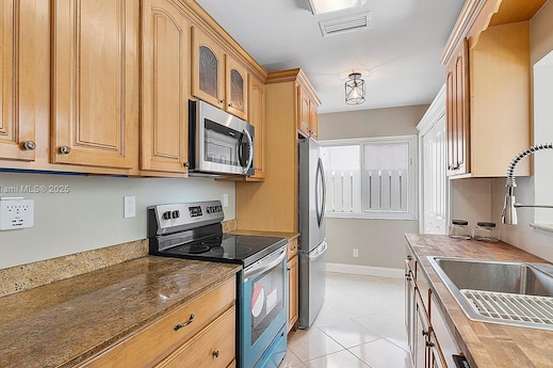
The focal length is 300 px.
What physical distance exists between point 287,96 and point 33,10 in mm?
1963

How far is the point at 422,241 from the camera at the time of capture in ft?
7.10

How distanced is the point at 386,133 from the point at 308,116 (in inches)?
66.9

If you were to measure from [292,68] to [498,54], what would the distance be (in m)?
1.63

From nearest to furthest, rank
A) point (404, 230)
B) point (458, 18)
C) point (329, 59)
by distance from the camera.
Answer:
point (458, 18) → point (329, 59) → point (404, 230)

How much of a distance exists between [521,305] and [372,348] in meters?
1.61

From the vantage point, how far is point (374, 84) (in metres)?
3.37

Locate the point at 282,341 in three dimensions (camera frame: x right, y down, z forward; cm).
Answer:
(5, 116, 217)

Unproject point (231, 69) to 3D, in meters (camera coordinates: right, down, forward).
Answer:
(-0.33, -0.84, 2.20)

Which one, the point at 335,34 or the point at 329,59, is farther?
the point at 329,59

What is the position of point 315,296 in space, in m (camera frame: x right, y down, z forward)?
(0.38, 1.07, 2.82)

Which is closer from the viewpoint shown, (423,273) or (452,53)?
(423,273)

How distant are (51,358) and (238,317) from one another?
3.24ft

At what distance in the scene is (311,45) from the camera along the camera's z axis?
2458 millimetres

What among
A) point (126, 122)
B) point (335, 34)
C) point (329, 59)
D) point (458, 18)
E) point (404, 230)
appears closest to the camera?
point (126, 122)

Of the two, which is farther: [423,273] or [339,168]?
[339,168]

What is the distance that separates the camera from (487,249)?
1899 millimetres

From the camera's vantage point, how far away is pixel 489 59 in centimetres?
184

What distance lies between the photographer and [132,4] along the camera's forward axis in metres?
1.38

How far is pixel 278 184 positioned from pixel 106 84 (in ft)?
5.54

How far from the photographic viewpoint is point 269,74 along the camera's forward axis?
273 centimetres

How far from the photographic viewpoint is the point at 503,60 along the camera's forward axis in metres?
1.83

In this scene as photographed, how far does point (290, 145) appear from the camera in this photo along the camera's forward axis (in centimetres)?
267
